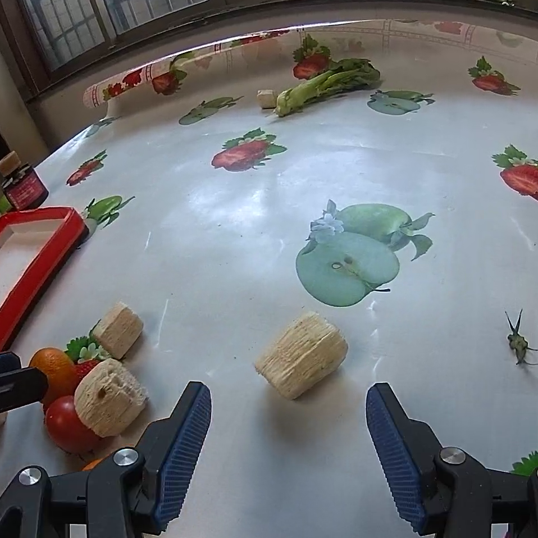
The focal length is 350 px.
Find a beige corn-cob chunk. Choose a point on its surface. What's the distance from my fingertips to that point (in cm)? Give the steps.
Where the fingertips would meet: at (289, 395), depth ≈ 12.9 cm
Beige corn-cob chunk: at (301, 355), depth ≈ 14.2 cm
Forward = object depth - fingertip depth = 14.2 - 12.9 = 1.3 cm
Right of the fingertips ≈ 0.5 cm
Down from the fingertips ≈ -1.4 cm
Distance = √(forward² + right² + down²) = √(1.3² + 0.5² + (-1.4)²) = 2.0 cm
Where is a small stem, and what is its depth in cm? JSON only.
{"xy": [519, 343], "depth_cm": 14.5}
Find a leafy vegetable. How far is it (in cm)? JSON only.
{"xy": [328, 82], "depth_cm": 36.1}
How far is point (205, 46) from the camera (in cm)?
40.7
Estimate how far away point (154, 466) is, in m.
0.074
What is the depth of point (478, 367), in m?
0.145
